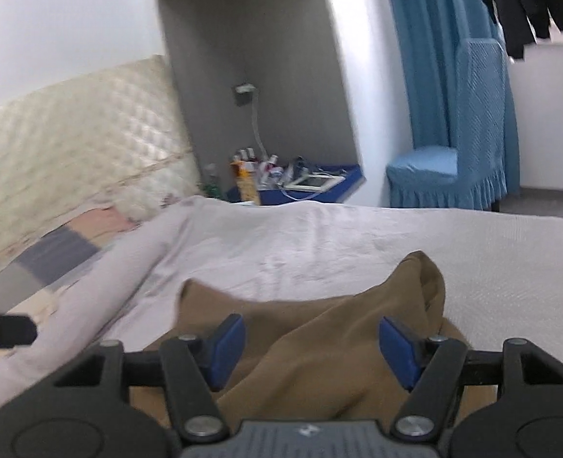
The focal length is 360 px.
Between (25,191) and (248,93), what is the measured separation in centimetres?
104.3

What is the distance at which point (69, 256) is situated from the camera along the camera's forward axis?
0.77 metres

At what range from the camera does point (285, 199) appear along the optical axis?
1262 mm

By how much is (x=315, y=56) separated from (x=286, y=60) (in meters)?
0.13

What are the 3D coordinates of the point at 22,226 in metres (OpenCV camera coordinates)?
(-0.703, -0.013, 0.792)

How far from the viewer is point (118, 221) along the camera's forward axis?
94.8cm

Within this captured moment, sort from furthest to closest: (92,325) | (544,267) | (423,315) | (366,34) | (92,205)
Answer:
(366,34), (92,205), (92,325), (544,267), (423,315)

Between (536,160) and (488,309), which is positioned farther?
(536,160)

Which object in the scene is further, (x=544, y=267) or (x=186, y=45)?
(x=186, y=45)

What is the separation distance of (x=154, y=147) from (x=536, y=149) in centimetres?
207.2

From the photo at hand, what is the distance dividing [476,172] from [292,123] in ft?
2.71

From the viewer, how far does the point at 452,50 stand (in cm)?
175.6

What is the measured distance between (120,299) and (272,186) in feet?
2.82

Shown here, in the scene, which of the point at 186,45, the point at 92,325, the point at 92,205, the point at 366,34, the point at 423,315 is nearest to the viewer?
the point at 423,315

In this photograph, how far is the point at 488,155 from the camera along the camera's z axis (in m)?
1.39

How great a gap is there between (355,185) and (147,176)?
0.78 meters

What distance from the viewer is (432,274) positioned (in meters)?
0.42

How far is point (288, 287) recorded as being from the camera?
0.60m

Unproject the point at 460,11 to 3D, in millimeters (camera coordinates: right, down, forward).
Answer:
(976, -1244, 1577)

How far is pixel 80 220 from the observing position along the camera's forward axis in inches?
35.25

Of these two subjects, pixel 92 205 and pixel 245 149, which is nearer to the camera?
pixel 92 205

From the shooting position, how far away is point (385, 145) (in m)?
1.67

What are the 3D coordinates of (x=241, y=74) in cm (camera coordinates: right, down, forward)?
(-18.8, -69.3, 151.0)
